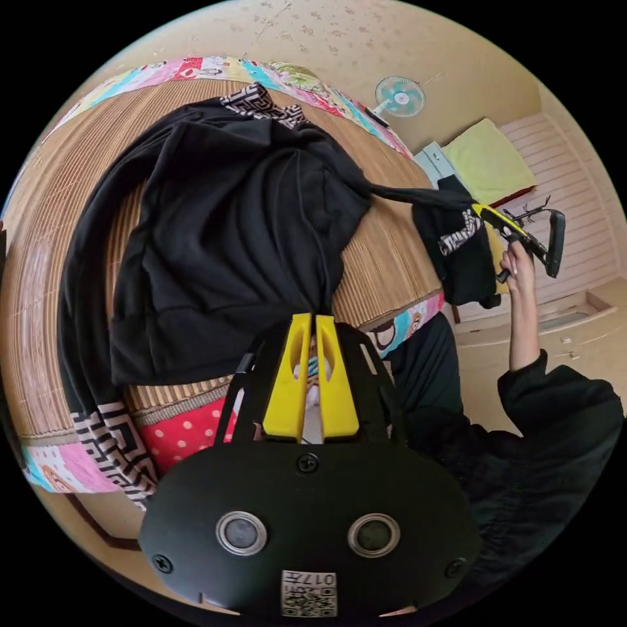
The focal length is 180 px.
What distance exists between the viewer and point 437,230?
44.2 cm

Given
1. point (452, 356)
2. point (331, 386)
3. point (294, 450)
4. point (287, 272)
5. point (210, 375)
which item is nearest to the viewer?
point (294, 450)

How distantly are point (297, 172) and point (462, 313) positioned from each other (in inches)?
110.60

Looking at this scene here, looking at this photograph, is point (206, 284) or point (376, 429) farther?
point (206, 284)

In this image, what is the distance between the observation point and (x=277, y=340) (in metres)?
0.10

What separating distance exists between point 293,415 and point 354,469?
31 millimetres

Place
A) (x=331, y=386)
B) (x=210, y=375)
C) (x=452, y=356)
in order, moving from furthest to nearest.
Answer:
(x=452, y=356) > (x=210, y=375) > (x=331, y=386)

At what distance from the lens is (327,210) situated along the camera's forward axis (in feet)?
0.84

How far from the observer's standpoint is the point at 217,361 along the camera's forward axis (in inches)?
5.55

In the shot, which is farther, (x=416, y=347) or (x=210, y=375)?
(x=416, y=347)

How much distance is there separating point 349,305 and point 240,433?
0.20m

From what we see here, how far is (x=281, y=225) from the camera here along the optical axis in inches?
7.61

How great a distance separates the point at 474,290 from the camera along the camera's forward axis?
1.394ft

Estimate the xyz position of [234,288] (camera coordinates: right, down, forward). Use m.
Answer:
(-0.078, -0.030, 0.163)

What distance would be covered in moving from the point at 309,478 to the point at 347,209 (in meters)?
0.33

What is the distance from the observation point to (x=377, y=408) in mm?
68

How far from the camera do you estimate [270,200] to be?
0.638 ft

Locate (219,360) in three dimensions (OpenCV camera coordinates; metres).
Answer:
(-0.083, 0.034, 0.143)

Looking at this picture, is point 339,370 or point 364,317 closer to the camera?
point 339,370

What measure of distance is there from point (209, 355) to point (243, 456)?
0.12 m

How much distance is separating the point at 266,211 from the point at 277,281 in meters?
0.09

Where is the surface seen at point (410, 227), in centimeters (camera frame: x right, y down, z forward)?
(26.8, -26.6, 45.2)

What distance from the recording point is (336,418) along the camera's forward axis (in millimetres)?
66
